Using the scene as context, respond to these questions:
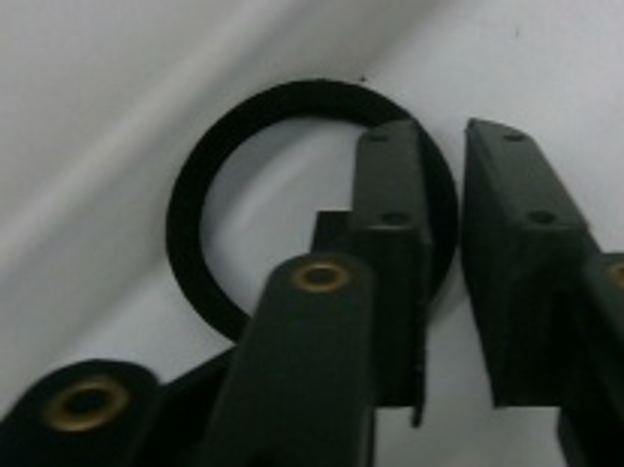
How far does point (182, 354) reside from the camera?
0.119m

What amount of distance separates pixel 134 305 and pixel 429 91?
0.211 ft

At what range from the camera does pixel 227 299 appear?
4.60 inches

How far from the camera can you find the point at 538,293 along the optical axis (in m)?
0.076

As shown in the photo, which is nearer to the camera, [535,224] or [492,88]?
[535,224]

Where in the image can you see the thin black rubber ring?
(209, 197)

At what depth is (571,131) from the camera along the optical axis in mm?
108

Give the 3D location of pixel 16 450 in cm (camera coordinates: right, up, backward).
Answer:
(-2.4, -1.8, -5.9)

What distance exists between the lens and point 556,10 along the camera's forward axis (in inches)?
4.29

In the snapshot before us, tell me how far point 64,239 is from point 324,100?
5.3cm

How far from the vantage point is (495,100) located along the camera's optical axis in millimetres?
110

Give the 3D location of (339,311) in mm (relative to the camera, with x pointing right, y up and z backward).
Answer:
(3, -8, -69)

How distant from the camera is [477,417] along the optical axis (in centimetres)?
10.9

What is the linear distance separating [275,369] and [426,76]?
69 millimetres

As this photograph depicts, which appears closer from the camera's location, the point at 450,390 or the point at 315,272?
the point at 315,272

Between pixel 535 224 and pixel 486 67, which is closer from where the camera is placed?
pixel 535 224

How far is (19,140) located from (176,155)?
1.17 inches

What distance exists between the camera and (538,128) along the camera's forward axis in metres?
0.109
